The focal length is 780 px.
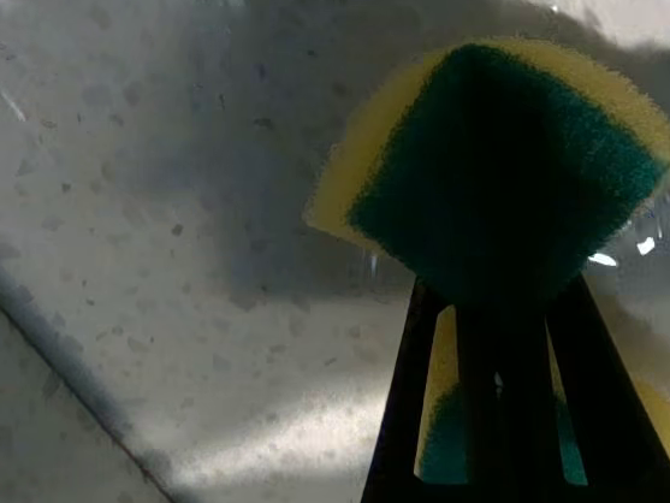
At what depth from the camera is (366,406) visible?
0.528ft

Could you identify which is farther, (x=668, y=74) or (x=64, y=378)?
(x=64, y=378)

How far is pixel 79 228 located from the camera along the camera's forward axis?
0.14 metres

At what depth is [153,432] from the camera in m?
0.17

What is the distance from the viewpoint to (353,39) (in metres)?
0.12

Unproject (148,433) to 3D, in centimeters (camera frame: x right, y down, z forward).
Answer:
(-3.9, 3.9, 17.1)

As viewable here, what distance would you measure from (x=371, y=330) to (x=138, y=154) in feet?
0.17

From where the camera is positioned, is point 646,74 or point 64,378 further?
point 64,378

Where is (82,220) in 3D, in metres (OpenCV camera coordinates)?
(-0.044, -0.005, 0.144)

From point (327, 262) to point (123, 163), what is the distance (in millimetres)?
39

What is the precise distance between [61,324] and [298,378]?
0.153 ft

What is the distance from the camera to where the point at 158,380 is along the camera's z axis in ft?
0.53

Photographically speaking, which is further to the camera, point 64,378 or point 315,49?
point 64,378

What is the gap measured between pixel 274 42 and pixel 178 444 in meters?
0.09

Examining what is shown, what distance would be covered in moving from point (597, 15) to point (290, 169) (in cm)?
5.5

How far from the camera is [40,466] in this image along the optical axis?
151 mm

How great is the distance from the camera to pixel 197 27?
0.12 meters

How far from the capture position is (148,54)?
127 millimetres

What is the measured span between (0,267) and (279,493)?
7.6 centimetres

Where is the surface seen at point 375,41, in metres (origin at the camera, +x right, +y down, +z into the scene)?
(0.007, -0.032, 0.122)

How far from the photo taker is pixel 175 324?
154 mm
